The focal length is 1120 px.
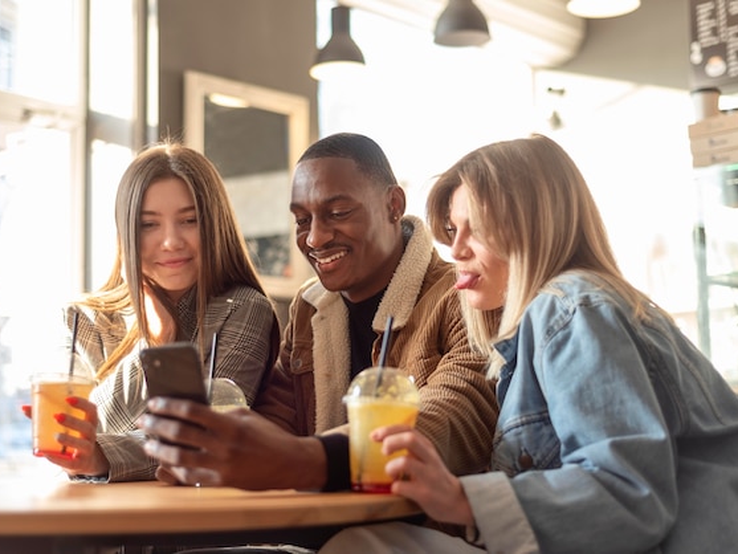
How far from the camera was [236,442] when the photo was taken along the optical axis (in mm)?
1304

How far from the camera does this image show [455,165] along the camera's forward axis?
1.82 meters

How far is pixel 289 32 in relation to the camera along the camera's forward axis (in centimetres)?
597

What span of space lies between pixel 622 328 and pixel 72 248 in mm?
4173

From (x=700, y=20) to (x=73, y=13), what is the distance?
304cm

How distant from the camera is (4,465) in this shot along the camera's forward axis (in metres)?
4.97

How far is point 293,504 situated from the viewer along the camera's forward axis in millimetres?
1277

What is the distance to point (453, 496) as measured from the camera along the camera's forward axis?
1.39 meters

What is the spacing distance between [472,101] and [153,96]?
296 cm

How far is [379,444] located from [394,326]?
28.3 inches

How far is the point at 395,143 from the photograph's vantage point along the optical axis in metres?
7.02

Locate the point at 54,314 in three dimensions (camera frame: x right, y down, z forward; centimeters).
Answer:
(-147, 18, 522)

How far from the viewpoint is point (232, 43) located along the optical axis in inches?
223

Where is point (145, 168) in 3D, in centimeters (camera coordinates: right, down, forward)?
(-48, -23, 239)

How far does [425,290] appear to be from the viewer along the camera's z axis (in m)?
2.25

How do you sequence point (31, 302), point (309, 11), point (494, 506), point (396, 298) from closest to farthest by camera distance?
point (494, 506)
point (396, 298)
point (31, 302)
point (309, 11)

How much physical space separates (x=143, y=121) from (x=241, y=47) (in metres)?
0.74

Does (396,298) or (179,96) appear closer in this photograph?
(396,298)

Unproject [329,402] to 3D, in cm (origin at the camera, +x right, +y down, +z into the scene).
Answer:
(-8, 25, 222)

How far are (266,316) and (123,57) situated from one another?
132 inches

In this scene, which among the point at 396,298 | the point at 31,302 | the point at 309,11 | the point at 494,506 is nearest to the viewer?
the point at 494,506

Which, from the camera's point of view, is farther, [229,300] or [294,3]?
[294,3]
